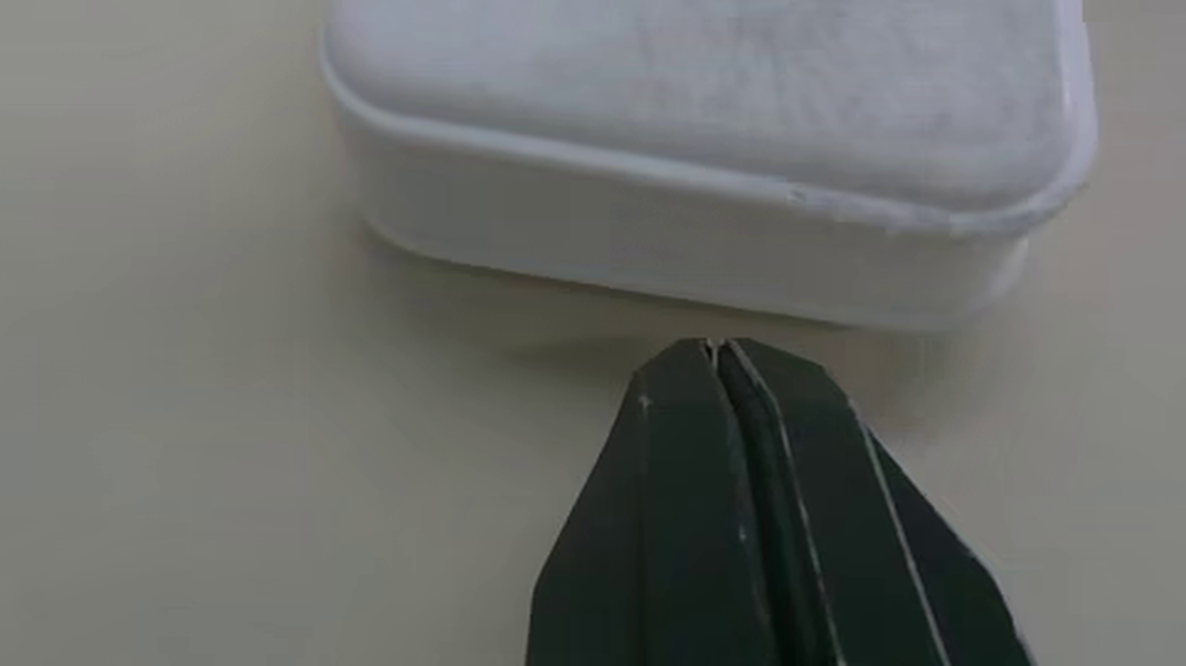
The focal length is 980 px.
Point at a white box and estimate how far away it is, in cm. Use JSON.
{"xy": [736, 3], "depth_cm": 9.1}
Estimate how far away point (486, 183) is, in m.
0.09
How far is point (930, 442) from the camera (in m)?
0.10
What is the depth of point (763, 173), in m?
0.08
